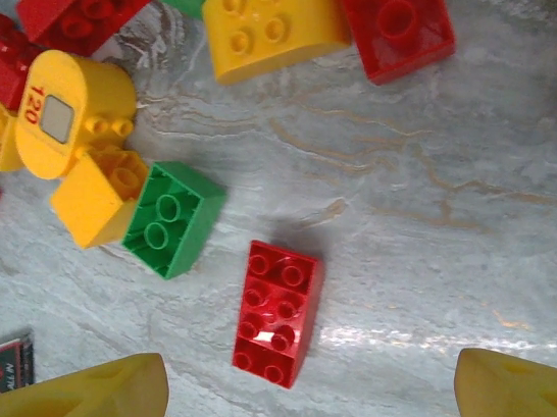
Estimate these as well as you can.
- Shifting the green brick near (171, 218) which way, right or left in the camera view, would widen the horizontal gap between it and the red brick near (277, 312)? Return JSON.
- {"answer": "left"}
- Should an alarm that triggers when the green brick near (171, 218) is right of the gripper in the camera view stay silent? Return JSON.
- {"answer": "yes"}
